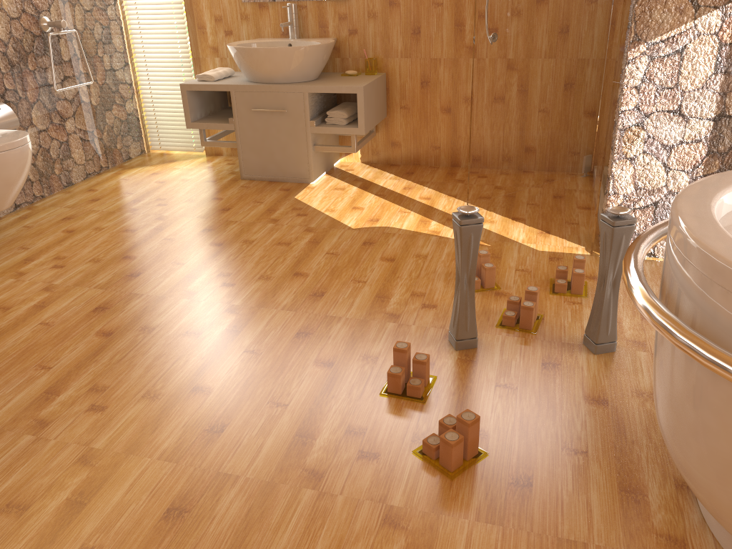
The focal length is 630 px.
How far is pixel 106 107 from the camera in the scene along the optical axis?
4110mm

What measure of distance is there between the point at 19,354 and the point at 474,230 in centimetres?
158

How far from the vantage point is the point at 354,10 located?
149 inches

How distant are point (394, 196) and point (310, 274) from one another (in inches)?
41.4

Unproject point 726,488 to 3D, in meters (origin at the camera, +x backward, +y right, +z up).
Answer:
(-1.15, 0.65, -0.39)

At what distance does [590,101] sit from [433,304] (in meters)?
1.88

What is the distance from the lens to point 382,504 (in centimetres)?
150

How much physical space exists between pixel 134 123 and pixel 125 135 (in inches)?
5.2

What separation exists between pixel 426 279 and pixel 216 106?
2256 millimetres

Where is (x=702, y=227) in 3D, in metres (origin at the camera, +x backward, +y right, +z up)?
(-1.17, 0.62, 0.09)

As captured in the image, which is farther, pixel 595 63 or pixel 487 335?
pixel 595 63

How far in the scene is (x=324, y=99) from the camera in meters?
3.82

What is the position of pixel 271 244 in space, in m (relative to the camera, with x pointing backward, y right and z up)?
(-2.97, -0.44, 0.14)

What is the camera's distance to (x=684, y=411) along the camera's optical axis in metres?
1.22

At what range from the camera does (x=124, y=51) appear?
4.22 m

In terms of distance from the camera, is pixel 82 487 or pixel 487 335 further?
pixel 487 335

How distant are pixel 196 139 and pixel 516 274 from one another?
2.75 m

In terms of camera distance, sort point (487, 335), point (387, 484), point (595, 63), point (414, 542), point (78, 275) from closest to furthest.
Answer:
1. point (414, 542)
2. point (387, 484)
3. point (487, 335)
4. point (78, 275)
5. point (595, 63)

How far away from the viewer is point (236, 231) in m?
3.13

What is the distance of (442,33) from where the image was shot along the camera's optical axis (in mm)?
3700

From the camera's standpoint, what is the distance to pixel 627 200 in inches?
102

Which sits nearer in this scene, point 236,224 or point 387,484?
point 387,484

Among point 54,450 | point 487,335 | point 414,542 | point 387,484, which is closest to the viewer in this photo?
point 414,542
